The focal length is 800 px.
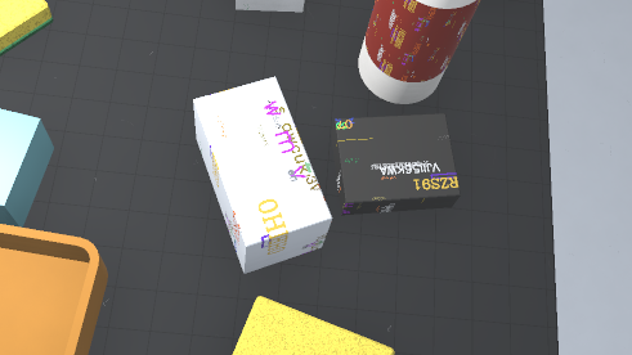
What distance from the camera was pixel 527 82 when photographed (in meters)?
0.728

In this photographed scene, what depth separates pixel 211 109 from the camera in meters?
0.604

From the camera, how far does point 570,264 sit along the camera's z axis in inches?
57.65

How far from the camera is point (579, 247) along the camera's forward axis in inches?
58.20

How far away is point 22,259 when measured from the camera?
0.620m

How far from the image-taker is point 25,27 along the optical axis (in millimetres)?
678

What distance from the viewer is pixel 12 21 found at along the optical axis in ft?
2.191

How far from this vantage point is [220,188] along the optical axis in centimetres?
60.9

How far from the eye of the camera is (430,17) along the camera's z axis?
1.900 feet
